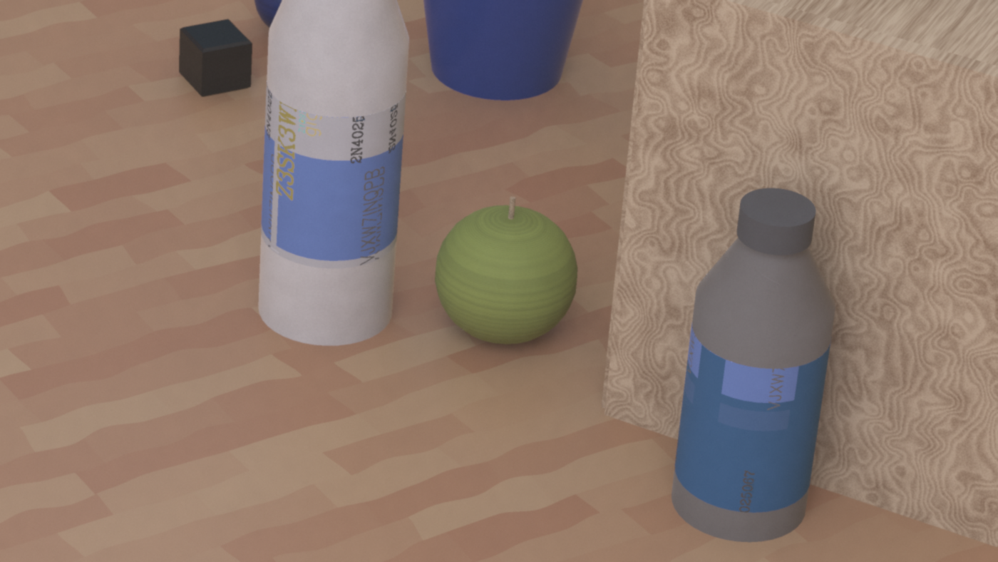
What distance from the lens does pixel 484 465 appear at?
1.373m

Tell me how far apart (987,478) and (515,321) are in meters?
0.221

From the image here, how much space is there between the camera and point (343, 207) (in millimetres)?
1405

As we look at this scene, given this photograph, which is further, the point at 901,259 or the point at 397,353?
the point at 397,353

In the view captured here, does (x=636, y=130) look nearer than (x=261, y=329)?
Yes

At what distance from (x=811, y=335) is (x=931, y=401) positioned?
70mm

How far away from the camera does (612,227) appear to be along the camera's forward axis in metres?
1.546

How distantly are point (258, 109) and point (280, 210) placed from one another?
21.2cm

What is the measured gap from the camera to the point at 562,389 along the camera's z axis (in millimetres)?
1425

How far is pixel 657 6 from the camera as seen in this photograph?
1305 mm

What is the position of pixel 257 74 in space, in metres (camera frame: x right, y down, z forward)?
(-0.122, -0.104, 1.650)

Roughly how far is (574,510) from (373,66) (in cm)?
20.4

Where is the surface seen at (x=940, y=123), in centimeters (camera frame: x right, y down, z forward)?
(17.2, -6.1, 127.0)

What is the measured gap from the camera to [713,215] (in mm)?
1338

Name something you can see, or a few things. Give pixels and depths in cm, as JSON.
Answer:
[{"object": "block", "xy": [215, 58], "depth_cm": 161.6}]

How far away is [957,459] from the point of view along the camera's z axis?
1.338m

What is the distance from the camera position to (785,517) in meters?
1.339

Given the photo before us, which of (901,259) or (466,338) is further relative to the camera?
(466,338)
